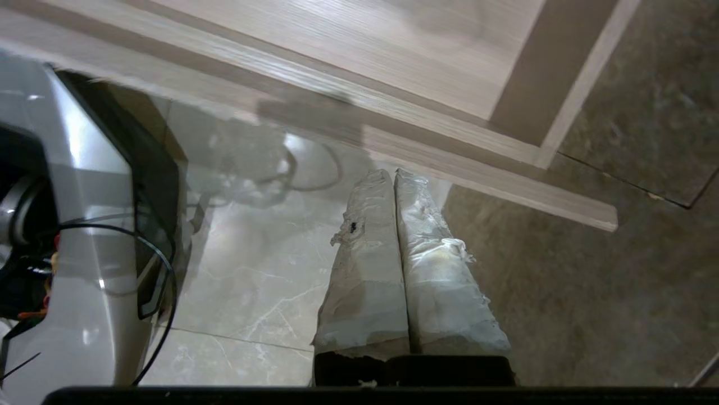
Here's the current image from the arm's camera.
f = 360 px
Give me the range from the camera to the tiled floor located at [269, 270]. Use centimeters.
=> Maybe 82.9 cm.
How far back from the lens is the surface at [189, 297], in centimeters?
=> It's 84.2 cm away.
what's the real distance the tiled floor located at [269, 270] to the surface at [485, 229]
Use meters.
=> Roughly 0.483 m.
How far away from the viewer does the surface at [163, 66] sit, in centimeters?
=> It's about 23.1 cm away.
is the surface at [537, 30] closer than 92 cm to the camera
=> Yes
